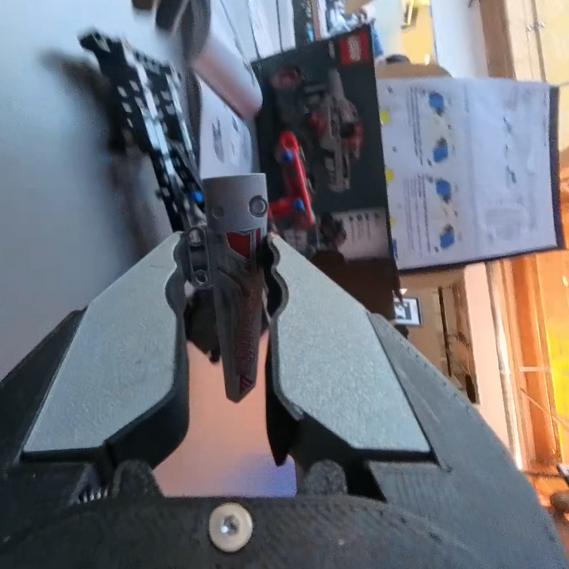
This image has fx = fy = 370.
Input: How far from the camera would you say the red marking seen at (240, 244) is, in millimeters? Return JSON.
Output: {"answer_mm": 134}
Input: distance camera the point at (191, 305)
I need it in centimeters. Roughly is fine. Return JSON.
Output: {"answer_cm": 21}
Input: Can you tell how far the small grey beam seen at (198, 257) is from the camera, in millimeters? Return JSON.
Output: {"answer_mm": 138}
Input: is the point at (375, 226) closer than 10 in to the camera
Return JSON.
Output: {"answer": false}
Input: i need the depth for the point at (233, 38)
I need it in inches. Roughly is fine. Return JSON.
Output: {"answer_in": 12}
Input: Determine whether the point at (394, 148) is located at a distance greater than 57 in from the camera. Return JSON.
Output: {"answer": false}
